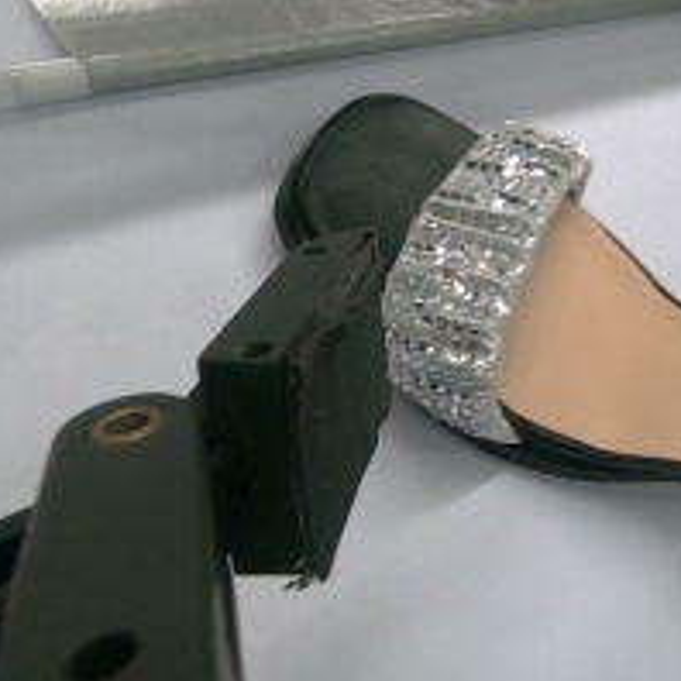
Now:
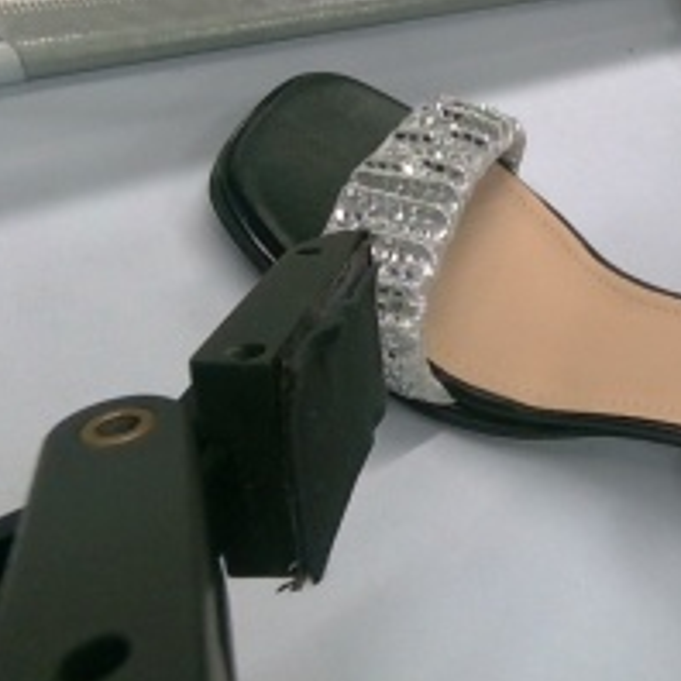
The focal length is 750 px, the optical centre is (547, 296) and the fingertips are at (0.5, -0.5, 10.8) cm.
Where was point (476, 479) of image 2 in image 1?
[540, 520]
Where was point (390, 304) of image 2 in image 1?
[465, 343]
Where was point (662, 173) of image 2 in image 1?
out of view
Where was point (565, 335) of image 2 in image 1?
[637, 377]
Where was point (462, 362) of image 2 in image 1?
[531, 402]
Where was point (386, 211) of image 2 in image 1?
[461, 245]
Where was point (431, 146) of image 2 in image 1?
[503, 176]
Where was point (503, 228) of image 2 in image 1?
[570, 261]
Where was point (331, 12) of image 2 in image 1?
[393, 30]
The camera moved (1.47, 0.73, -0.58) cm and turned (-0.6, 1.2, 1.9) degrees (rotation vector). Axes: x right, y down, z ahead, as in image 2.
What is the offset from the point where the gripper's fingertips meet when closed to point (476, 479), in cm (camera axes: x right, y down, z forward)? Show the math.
In image 1: (540, 520)
Lens distortion: small
Without the rotation = (540, 520) rotated by (0.6, -1.2, -1.9) degrees = (532, 512)
Disparity in x = 532 - 476 = 56 px
Pixels from centre = 532 - 547 = -15 px
Depth = (focal length * move right - pixels from centre * move ahead) / disparity = (750 * 1.47 - (-15) * (-0.58)) / 56 = (1102.5 - 8.7) / 56 = 1093.8 / 56 = 19.5 cm
Right of the camera = (x - centre x) * depth / focal length = (476 - 547) * 19.5 / 750 = -1.8 cm
Down from the camera = (y - centre y) * depth / focal length = (479 - 296) * 19.5 / 750 = 4.8 cm
From the fingertips = (right, down, depth) - fingertips = (-1.8, 4.8, 19.5) - (0.5, -0.5, 10.8) = (-2.3, 5.3, 8.7) cm
Would the fingertips close on that exact spot? no
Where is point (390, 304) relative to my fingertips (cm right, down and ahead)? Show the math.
In image 1: (465, 343)
Lens distortion: small
Without the rotation = (465, 343) rotated by (0.6, -1.2, -1.9) degrees = (451, 338)
Disparity in x = 451 - 390 = 61 px
Pixels from centre = 451 - 547 = -96 px
Depth = (focal length * move right - pixels from centre * move ahead) / disparity = (750 * 1.47 - (-96) * (-0.58)) / 61 = (1102.5 - 55.68) / 61 = 1046.82 / 61 = 17.2 cm
Right of the camera = (x - centre x) * depth / focal length = (390 - 547) * 17.2 / 750 = -3.6 cm
Down from the camera = (y - centre y) * depth / focal length = (304 - 296) * 17.2 / 750 = 0.2 cm
From the fingertips = (right, down, depth) - fingertips = (-3.6, 0.2, 17.2) - (0.5, -0.5, 10.8) = (-4.1, 0.7, 6.4) cm
Would the fingertips close on that exact spot? no
